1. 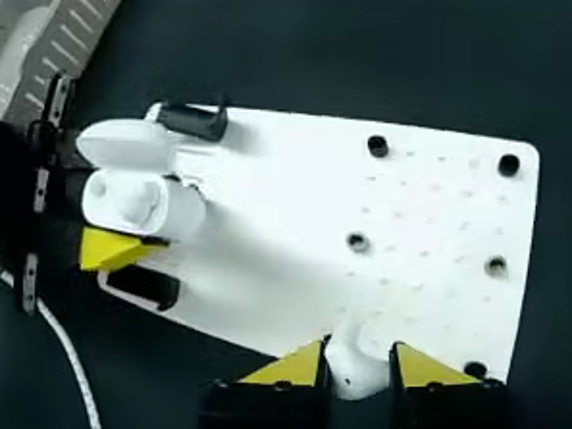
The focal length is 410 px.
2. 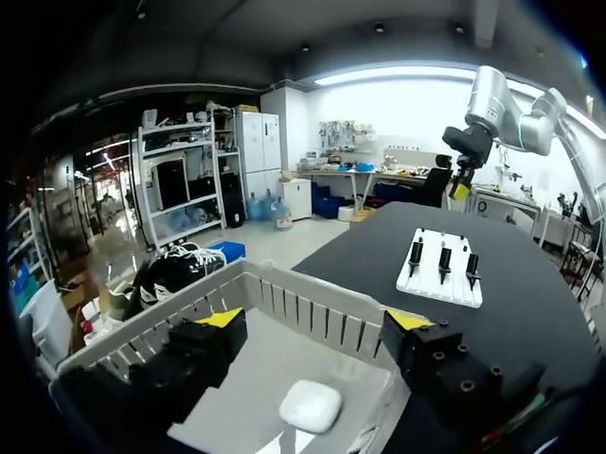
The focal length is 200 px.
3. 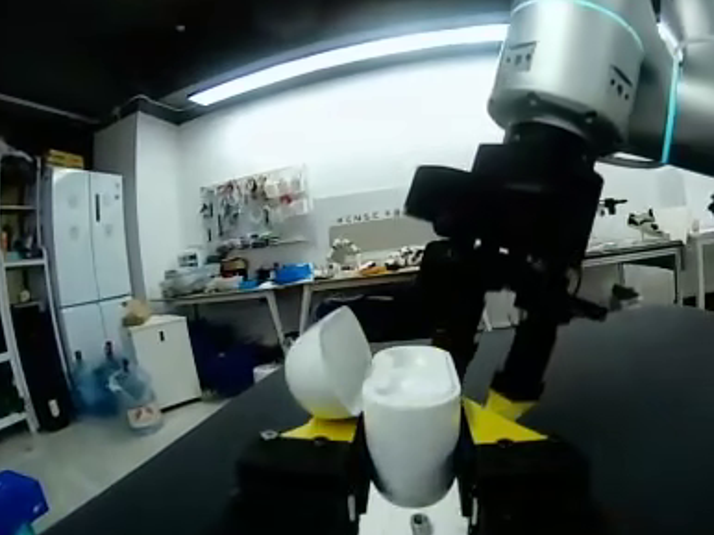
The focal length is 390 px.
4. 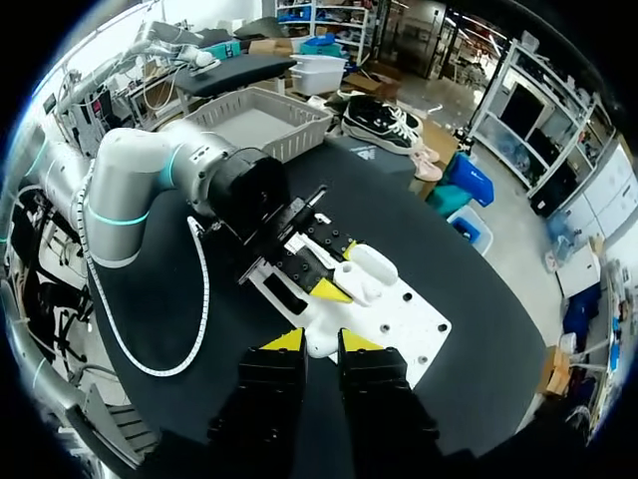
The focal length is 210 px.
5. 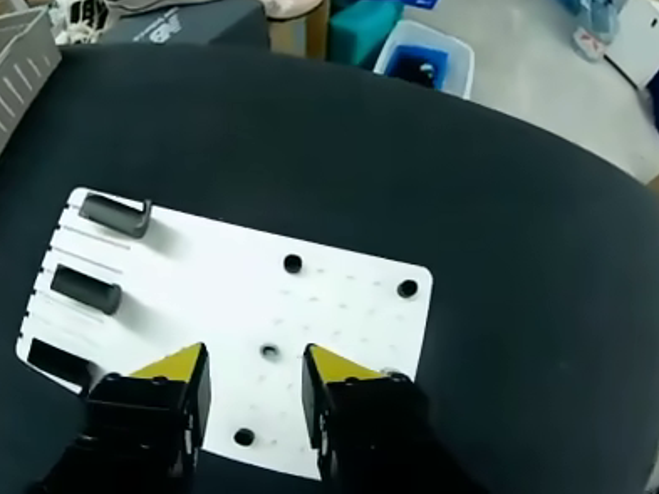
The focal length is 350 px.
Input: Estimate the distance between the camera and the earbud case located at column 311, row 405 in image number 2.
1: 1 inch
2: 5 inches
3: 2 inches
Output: 2
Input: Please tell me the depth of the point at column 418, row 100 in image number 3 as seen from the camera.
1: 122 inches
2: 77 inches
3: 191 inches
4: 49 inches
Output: 1
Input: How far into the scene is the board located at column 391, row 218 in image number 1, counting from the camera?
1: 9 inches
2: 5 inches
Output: 1
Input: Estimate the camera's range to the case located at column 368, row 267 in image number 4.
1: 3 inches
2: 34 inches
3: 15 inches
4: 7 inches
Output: 4
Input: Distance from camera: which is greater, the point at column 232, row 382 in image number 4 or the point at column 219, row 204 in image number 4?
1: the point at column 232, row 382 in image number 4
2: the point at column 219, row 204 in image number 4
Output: 1
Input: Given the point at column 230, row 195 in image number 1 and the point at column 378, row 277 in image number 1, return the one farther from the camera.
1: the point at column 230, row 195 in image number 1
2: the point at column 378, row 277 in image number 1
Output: 1
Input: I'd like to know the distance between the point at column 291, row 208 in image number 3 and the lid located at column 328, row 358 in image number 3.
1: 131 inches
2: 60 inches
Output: 1
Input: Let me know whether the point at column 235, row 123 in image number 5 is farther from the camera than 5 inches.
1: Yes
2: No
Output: 1
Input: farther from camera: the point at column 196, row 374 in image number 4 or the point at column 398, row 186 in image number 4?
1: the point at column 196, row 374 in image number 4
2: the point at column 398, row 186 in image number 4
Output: 2
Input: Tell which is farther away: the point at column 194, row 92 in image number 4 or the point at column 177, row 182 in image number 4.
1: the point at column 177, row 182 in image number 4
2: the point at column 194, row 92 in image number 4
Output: 2
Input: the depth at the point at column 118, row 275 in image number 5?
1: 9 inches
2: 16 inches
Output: 1
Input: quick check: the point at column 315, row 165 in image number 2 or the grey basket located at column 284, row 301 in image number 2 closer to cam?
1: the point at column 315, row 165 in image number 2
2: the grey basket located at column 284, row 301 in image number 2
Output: 2
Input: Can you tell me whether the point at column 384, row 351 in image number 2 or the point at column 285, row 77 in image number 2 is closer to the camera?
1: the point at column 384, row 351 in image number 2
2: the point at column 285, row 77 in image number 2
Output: 1
